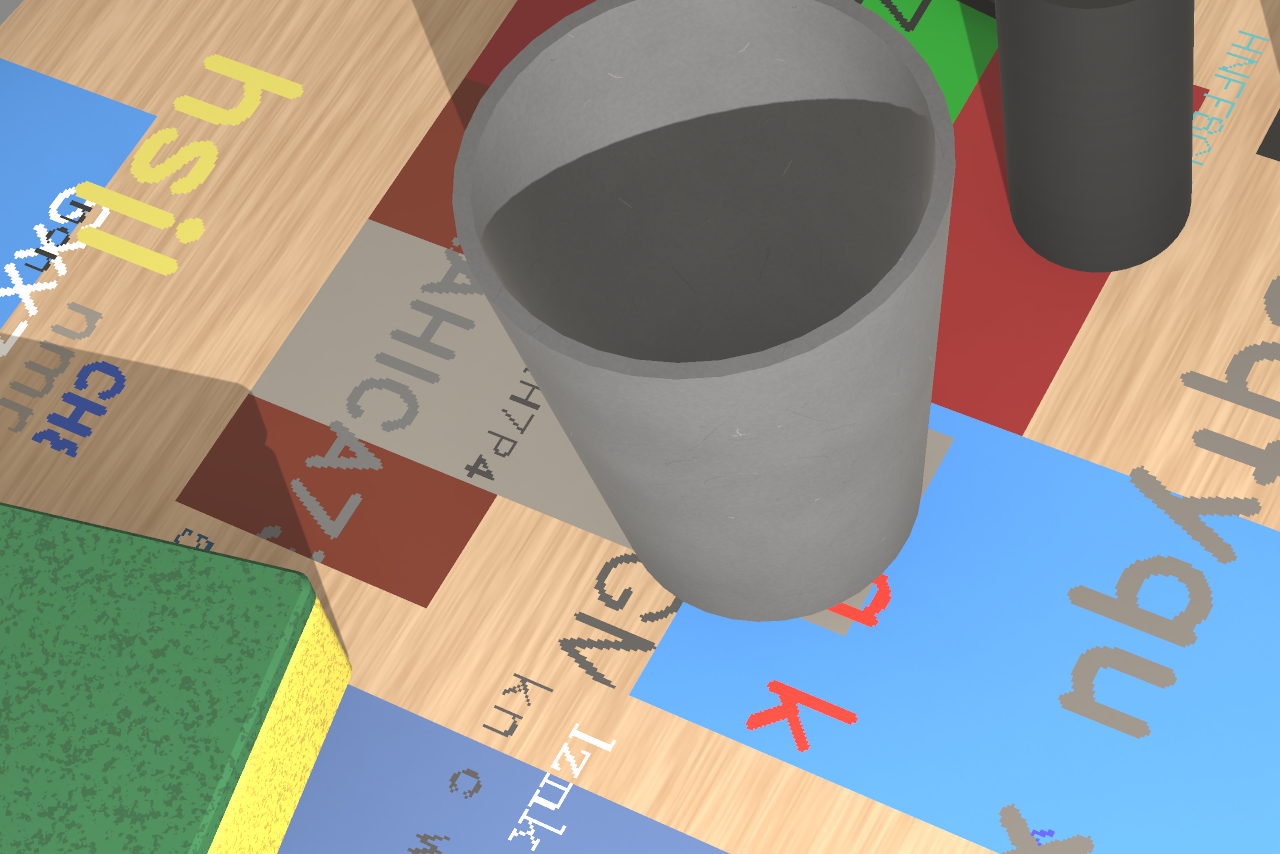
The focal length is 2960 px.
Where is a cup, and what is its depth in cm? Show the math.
Location: (720, 250)
Opposite edges: (494, 311), (940, 311)
Size in the image = 940 − 494 = 446 px
Real size ≈ 7.3 cm
Depth = focal length × real size / size in the image = 2960 × 7.3 / 446 = 48.4 cm
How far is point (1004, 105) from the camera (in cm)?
54.5
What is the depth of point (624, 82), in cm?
50.1
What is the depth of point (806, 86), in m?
0.500
